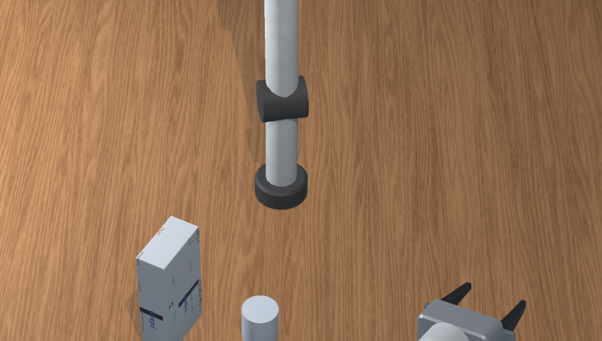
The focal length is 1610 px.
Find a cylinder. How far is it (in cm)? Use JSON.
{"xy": [260, 319], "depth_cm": 212.8}
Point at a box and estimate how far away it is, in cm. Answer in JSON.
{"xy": [170, 282], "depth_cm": 205.9}
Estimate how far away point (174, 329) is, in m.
2.129
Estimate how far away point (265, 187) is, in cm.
233.3
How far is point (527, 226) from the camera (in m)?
2.335
